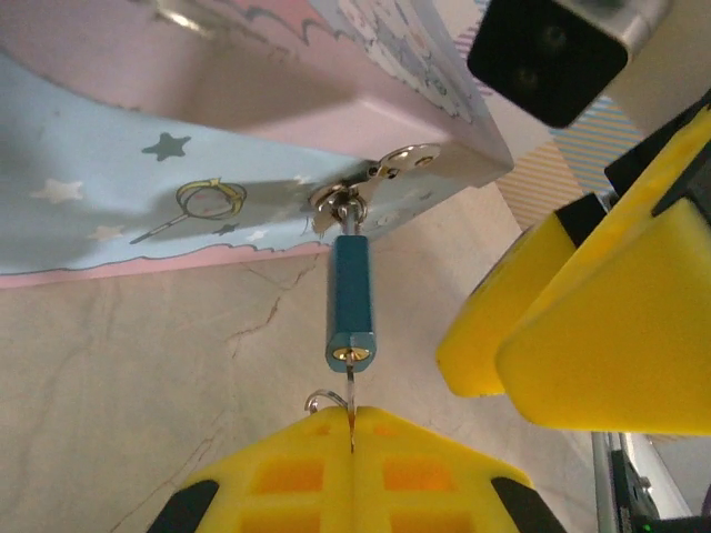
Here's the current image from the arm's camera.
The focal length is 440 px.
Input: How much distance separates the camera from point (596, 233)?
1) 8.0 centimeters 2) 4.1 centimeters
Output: 1) 8.0 centimeters
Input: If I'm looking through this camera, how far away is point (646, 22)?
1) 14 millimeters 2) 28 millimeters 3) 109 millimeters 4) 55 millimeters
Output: 3) 109 millimeters
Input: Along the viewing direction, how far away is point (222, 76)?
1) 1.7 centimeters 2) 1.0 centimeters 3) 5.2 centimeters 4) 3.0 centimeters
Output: 3) 5.2 centimeters
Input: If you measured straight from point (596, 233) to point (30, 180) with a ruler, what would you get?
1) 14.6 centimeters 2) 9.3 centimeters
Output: 2) 9.3 centimeters
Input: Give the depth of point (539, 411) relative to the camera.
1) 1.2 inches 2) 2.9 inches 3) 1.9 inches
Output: 2) 2.9 inches
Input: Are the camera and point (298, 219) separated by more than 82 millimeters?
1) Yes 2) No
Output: 1) Yes
